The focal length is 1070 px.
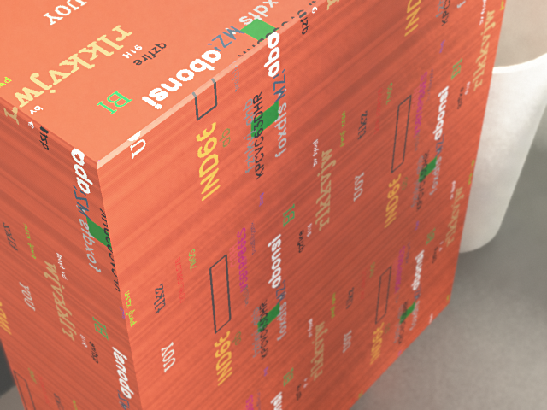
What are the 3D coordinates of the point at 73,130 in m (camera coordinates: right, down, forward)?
(-0.040, -0.015, 0.213)

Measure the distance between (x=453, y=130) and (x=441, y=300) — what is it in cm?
10.4

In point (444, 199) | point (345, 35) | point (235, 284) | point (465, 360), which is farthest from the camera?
point (465, 360)

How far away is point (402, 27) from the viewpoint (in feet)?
0.914

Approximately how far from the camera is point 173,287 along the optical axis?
0.253 metres

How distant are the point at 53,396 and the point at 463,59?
0.159 m

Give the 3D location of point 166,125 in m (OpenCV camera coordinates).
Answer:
(-0.022, -0.016, 0.217)

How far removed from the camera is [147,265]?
23.9cm

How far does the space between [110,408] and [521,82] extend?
0.604 feet

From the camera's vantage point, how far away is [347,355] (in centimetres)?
37.2

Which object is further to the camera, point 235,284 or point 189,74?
point 235,284

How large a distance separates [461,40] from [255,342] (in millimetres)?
106

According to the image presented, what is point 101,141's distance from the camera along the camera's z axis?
0.211 metres

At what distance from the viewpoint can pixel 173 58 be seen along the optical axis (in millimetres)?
227

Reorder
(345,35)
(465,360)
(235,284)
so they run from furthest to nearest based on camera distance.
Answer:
(465,360) > (235,284) > (345,35)

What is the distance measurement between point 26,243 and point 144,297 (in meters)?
0.035

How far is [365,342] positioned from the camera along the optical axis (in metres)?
0.380

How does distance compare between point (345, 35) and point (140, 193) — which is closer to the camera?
point (140, 193)

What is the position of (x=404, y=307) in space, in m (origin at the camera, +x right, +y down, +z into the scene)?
(0.048, 0.038, 0.395)

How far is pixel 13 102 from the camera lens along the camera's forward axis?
0.717 feet

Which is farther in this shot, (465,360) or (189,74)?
(465,360)

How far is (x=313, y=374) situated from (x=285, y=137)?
0.121 meters

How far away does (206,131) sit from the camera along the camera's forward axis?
9.05 inches
